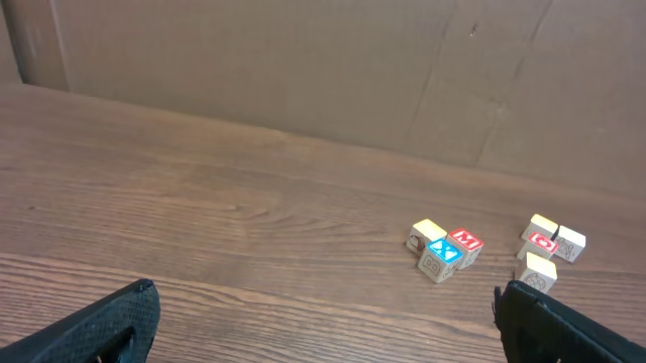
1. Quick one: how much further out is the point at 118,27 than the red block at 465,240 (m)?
0.187 m
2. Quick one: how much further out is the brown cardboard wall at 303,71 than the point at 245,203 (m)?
0.170 m
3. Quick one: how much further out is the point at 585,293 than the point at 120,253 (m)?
0.073 m
